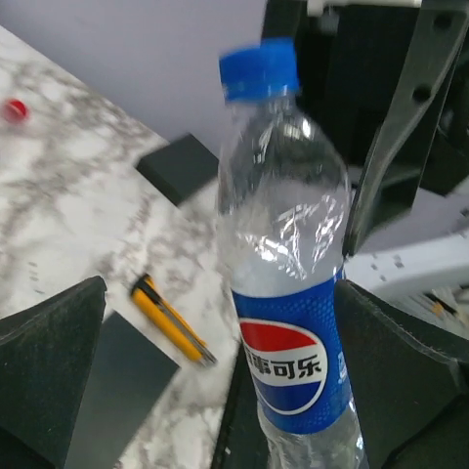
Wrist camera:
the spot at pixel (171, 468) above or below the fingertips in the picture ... below
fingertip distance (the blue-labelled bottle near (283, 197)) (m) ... 0.046
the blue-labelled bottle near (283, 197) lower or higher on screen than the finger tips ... higher
